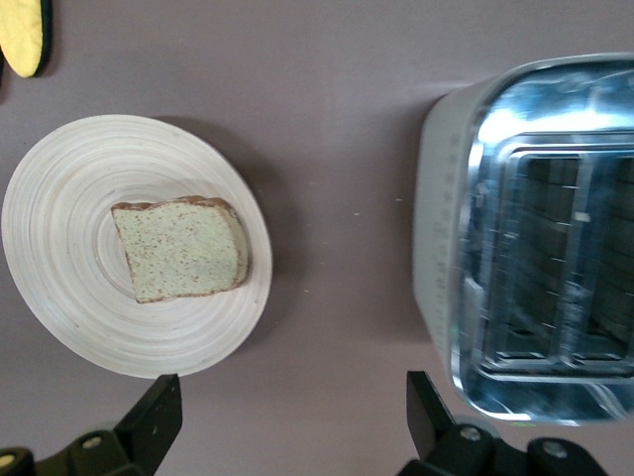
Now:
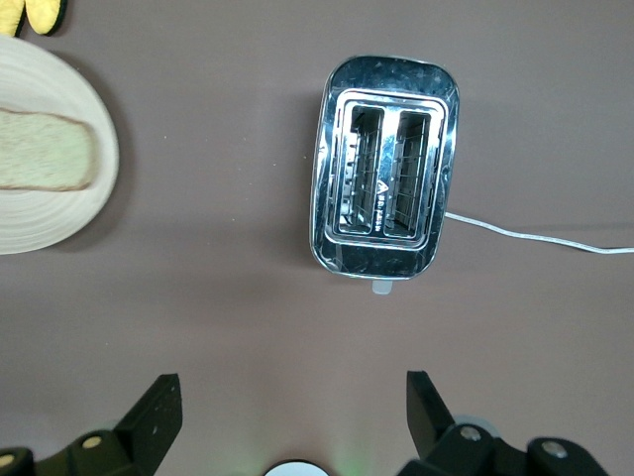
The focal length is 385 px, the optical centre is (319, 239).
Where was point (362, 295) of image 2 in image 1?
hidden
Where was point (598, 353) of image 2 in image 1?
out of view
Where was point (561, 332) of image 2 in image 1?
out of view
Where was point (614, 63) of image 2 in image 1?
out of view
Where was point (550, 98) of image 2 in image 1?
out of view
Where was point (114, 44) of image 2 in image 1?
[121, 74]
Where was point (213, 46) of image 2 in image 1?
[255, 57]
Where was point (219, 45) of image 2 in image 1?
[263, 54]
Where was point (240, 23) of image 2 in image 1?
[290, 17]
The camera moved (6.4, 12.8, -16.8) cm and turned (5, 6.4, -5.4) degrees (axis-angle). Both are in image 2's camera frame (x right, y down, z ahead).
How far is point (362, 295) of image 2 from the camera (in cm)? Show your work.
Match in image 1: hidden, so can't triangulate
Depth ≈ 63.9 cm
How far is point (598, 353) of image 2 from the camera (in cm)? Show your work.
Match in image 1: out of view, so can't triangulate
Depth ≈ 66.4 cm
